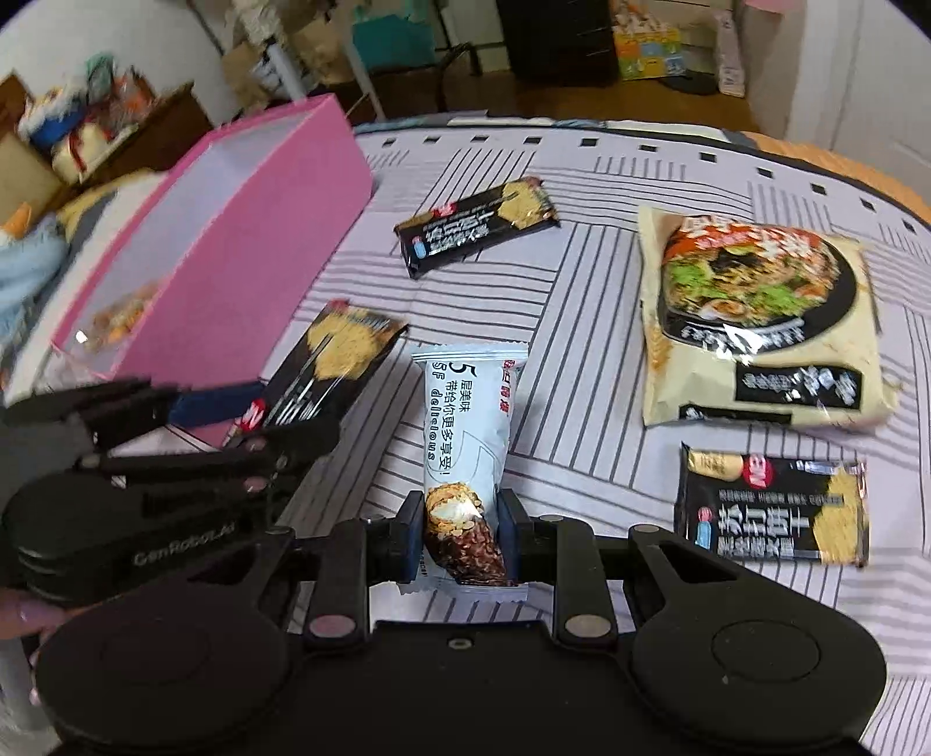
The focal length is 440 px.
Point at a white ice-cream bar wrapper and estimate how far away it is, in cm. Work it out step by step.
Pixel: (470, 381)
Edge pixels: (464, 597), (465, 344)
Size in the image = √((465 − 464)² + (597 − 344)²) = 253 px
True size ≈ 8.4 cm
Distance = focal length × true size ÷ size in the image = 440 × 8.4 ÷ 253 = 14.6 cm
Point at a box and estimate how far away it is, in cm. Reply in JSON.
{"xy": [247, 218], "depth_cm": 25.0}
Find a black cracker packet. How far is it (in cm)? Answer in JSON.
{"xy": [437, 237], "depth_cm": 29.1}
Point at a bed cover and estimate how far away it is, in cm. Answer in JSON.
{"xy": [560, 289], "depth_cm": 25.8}
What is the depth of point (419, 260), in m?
0.29
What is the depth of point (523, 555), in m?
0.10
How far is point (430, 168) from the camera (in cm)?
36.4
